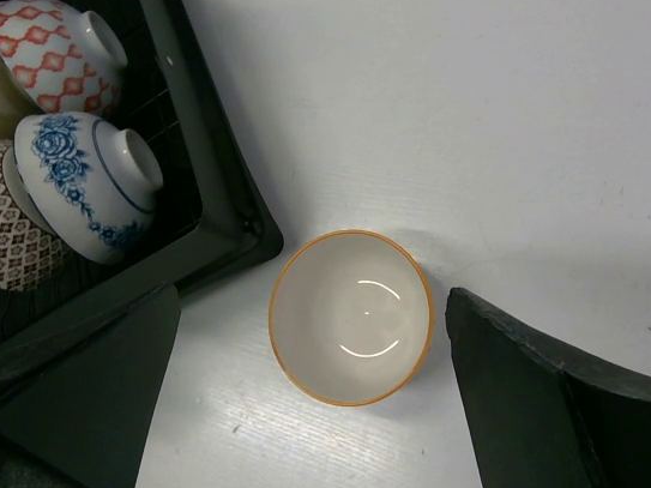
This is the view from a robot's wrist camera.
> Which sits closer to the camera, the red-patterned bowl @ [54, 49] or the blue-floral bowl @ [89, 181], in this frame?
the blue-floral bowl
> Point [112, 411] is it farther from camera than point [564, 467]? (Y/N)
Y
> Checking: how far is point [441, 410] from my camera right now?
32.0 cm
> In this image, is point [188, 421] over 20 cm away from the camera? (Y/N)
Y
> Give the depth of point [548, 128] relative to the camera.
33.4 cm
> distance from camera to point [496, 198]?
33.7 cm
> I'd like the distance from the camera to point [632, 335].
28.8 cm
